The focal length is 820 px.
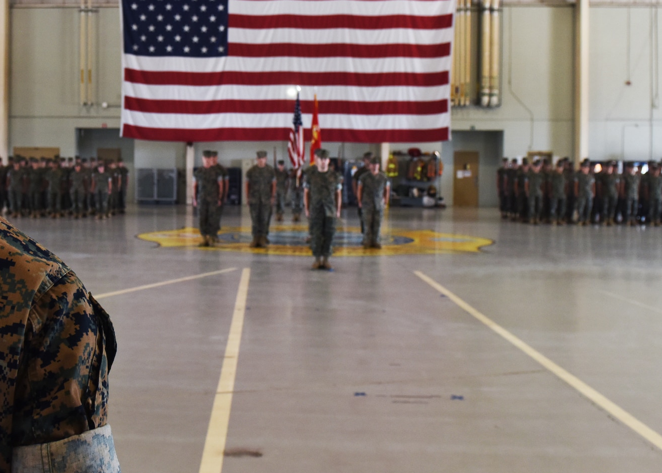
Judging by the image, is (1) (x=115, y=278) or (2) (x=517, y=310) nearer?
(2) (x=517, y=310)

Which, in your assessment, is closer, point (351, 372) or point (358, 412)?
point (358, 412)

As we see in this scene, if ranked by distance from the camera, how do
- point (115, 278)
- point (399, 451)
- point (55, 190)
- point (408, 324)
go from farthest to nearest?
1. point (55, 190)
2. point (115, 278)
3. point (408, 324)
4. point (399, 451)

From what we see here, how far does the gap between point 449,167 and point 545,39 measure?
16.4 feet

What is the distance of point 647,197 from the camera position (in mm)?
20523

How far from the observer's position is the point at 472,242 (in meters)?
14.8

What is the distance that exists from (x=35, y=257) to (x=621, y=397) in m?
4.00

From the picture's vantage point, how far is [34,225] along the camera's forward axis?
16.9 meters

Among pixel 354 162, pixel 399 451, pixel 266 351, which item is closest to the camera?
pixel 399 451

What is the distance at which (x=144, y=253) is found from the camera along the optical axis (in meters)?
11.9

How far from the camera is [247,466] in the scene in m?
3.25

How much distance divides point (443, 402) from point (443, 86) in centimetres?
1304

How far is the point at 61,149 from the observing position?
2540 cm

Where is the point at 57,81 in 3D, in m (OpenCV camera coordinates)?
(-8.69, -4.94, 25.37)

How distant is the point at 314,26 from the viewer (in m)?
16.6

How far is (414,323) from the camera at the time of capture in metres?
6.62

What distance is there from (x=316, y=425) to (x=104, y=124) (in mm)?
23347

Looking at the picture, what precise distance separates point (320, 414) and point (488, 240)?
1167 centimetres

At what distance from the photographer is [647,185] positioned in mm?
20491

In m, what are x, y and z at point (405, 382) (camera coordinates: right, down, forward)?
(0.42, 0.82, 4.66)

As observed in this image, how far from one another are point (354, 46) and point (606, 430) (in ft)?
44.9

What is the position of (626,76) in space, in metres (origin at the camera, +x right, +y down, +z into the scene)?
(9.04, -4.92, 25.86)

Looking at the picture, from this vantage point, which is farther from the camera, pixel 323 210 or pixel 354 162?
pixel 354 162
